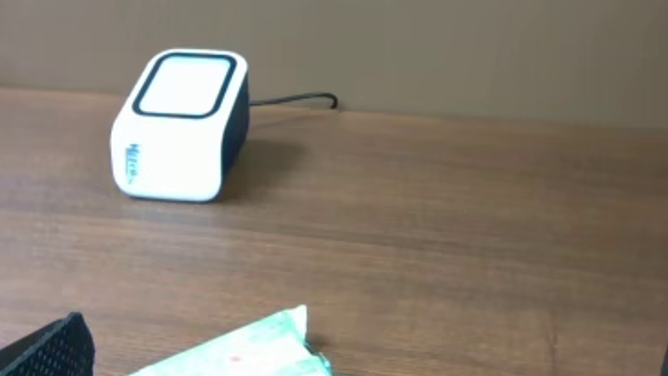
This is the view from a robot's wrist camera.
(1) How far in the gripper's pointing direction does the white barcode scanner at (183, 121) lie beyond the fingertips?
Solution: Approximately 34.4cm.
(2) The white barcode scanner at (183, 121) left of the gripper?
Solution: Yes.
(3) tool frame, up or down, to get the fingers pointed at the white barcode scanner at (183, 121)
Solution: Down.
